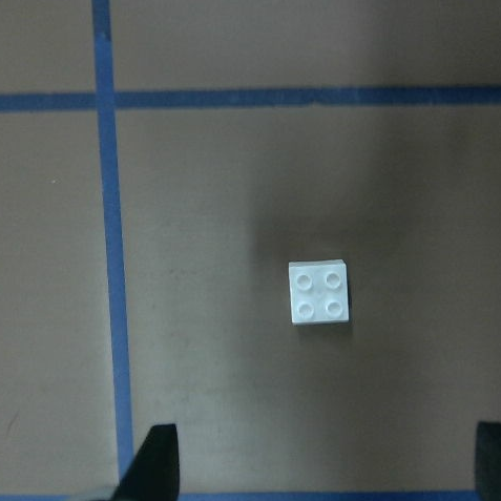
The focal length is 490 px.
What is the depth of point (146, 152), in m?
0.26
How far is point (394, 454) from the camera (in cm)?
27.9
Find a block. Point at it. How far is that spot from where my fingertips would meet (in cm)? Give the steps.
Where the fingertips would meet: pixel (329, 427), depth ≈ 16.0 cm
Block: pixel (317, 283), depth ≈ 26.1 cm
Forward = object depth - fingertip depth = 26.1 - 16.0 = 10.1 cm
Right of the fingertips ≈ 0.1 cm
Down from the fingertips ≈ -4.1 cm
Straight-line distance = √(forward² + right² + down²) = √(10.1² + 0.1² + (-4.1)²) = 10.9 cm
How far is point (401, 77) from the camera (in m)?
0.25
